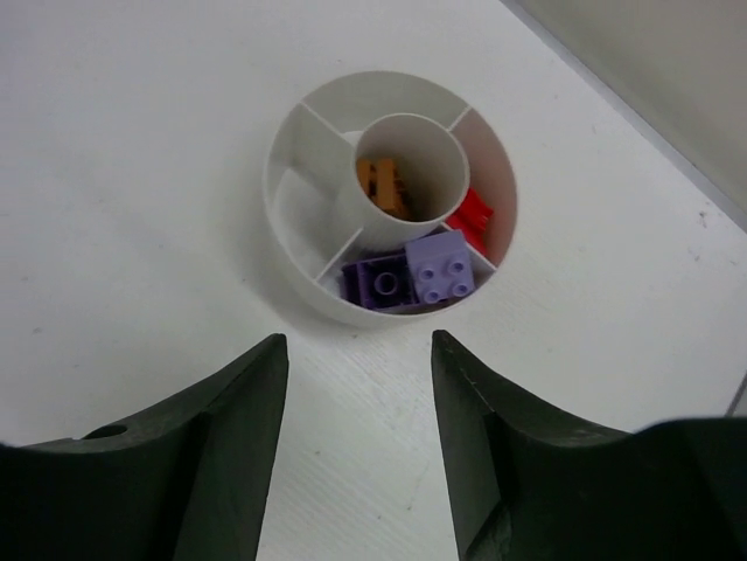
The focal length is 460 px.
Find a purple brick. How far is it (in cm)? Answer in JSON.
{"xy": [439, 265], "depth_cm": 24.6}
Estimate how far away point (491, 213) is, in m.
0.296
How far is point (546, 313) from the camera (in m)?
0.370
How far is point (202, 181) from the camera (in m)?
0.330
